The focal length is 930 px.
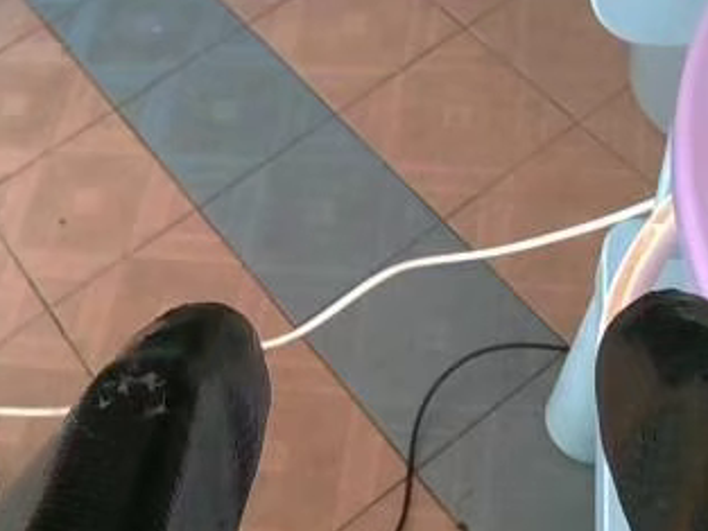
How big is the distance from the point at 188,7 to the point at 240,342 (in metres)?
1.147

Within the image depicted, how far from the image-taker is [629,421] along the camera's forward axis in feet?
0.312

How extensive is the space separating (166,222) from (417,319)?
0.309 m

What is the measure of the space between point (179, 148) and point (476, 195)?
350 millimetres

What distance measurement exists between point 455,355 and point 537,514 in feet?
0.575

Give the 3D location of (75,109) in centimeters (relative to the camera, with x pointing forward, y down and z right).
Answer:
(112.9, -18.9, -33.8)

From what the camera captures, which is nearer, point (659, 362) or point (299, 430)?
point (659, 362)

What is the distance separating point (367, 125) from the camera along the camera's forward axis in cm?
106.0

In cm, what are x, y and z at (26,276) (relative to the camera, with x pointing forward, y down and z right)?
(103.6, 1.4, -36.7)

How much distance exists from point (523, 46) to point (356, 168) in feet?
0.819

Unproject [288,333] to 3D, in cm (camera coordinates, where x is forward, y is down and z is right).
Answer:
(95.9, 7.2, -6.8)

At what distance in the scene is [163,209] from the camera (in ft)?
3.437

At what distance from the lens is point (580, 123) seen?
1025 mm

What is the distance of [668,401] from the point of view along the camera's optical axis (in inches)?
3.25

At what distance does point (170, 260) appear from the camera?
3.336ft

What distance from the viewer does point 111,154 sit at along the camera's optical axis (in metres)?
1.092

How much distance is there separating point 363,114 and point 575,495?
489 millimetres

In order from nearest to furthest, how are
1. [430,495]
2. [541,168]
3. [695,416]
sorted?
[695,416] → [430,495] → [541,168]

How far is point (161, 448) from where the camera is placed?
6.9 cm

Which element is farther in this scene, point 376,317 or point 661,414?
point 376,317

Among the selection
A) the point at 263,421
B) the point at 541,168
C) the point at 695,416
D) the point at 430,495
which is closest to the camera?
the point at 695,416

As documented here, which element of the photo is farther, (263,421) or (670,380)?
(263,421)

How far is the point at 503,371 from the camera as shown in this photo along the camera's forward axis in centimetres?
90.9
